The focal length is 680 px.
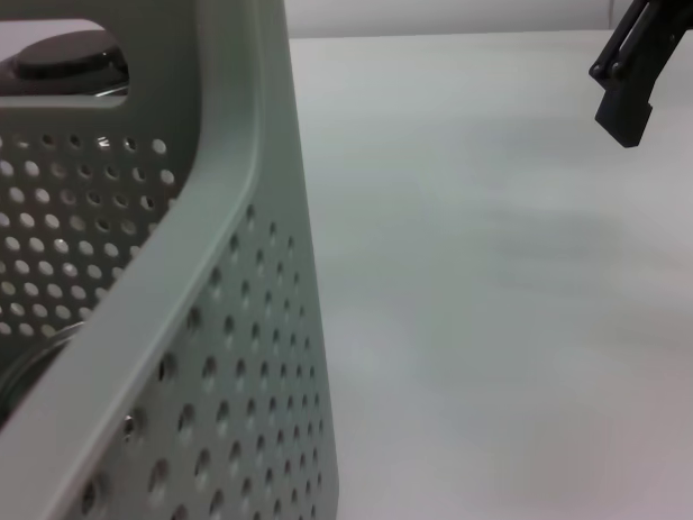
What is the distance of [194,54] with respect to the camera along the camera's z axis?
0.186 m

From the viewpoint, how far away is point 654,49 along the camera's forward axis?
24.8 centimetres

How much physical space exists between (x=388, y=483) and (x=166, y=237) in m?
0.166

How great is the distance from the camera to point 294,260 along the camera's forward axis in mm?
157

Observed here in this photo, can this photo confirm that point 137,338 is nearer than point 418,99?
Yes

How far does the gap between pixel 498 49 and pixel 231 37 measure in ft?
1.592

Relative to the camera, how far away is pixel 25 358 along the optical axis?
0.268 metres

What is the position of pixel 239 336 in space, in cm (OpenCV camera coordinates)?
(-1.9, 1.4, 12.1)

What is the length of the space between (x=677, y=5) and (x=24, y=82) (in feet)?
0.790

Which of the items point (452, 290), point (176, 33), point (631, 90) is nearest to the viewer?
point (176, 33)

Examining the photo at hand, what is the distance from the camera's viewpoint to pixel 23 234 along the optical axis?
0.791ft

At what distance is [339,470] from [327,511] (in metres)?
0.029

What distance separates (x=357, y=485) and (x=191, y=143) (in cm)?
12.6

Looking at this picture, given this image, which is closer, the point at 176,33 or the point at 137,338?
the point at 137,338

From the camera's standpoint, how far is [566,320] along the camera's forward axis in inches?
11.44

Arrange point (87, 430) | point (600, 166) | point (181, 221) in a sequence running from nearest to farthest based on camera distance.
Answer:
point (87, 430) < point (181, 221) < point (600, 166)

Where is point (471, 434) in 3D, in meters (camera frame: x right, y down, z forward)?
(0.045, 0.062, 0.247)

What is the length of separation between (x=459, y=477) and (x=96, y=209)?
0.495 feet

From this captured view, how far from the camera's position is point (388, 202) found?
1.246 ft

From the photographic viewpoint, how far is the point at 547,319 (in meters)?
0.292

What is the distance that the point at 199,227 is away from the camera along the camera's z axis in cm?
9.3

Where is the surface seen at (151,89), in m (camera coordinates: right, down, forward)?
(-0.056, -0.049, 0.197)

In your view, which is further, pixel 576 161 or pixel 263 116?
pixel 576 161
